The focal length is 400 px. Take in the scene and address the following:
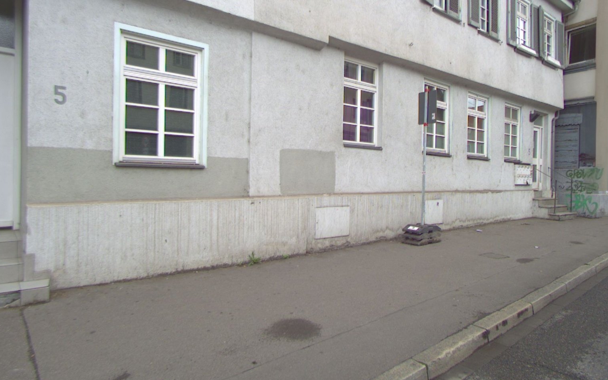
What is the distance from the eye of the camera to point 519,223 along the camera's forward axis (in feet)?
34.8

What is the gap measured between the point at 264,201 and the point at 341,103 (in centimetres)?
239

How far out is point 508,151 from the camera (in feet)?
38.4

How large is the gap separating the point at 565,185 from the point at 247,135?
42.4 ft

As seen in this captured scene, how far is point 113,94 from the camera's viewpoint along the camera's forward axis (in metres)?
4.88

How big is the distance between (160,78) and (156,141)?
818 mm

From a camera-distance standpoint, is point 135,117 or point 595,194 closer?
point 135,117

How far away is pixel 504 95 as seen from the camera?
11.1 metres

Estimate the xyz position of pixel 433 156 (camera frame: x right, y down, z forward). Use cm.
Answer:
(299, -74, 908)

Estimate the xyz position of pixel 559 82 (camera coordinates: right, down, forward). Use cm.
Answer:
(850, -344, 1290)

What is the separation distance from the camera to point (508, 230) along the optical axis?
9.62 meters

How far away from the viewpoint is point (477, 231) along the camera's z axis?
9320 millimetres

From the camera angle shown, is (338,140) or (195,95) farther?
(338,140)

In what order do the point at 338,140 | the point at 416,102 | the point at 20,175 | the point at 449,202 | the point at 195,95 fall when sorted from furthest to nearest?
1. the point at 449,202
2. the point at 416,102
3. the point at 338,140
4. the point at 195,95
5. the point at 20,175

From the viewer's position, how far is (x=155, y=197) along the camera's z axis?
5.22 metres

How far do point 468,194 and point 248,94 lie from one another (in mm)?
6488

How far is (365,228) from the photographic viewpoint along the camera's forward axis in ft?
24.7

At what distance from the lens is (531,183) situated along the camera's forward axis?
12447 millimetres

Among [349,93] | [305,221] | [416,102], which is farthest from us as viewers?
[416,102]

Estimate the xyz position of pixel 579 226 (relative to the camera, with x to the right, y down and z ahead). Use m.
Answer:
(7.33, 0.92, 10.45)

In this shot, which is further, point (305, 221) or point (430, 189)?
point (430, 189)

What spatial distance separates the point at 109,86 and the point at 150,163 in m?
1.02

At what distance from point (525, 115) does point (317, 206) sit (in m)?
8.93
